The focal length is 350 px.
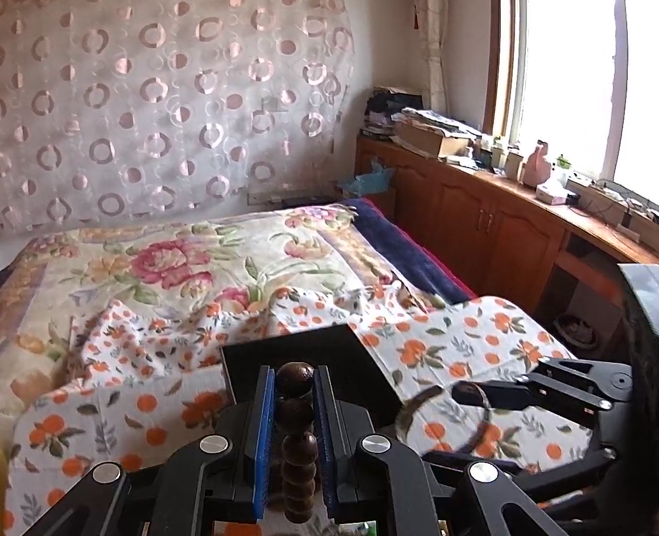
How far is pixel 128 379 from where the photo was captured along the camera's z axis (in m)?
0.584

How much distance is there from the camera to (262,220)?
1.350 m

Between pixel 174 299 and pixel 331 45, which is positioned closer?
pixel 174 299

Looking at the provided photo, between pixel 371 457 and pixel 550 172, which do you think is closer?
pixel 371 457

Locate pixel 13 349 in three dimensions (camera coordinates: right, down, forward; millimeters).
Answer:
(-695, 171, 524)

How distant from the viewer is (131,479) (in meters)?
0.061

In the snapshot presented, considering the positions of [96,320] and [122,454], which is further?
[96,320]

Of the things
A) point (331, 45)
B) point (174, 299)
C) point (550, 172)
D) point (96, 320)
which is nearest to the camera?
point (96, 320)

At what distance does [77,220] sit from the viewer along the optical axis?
5.402ft

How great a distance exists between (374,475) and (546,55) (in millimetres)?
2237

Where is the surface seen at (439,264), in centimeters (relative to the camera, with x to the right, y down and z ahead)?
(39.1, -1.7, 120.1)

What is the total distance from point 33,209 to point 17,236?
0.209 meters

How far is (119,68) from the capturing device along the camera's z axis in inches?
55.11

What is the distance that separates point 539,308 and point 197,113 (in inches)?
78.51

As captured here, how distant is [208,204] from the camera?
2.031m

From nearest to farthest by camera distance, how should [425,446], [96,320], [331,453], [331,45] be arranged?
[331,453]
[425,446]
[96,320]
[331,45]

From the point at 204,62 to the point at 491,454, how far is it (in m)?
2.054

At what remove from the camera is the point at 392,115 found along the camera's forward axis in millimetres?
2024

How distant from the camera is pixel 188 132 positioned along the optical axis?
177.1cm

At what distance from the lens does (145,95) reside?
60.79 inches

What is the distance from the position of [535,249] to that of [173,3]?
2152 mm

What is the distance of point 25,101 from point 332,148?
1.921 meters

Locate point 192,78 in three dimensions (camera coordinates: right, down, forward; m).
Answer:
(-0.728, -1.067, 1.628)
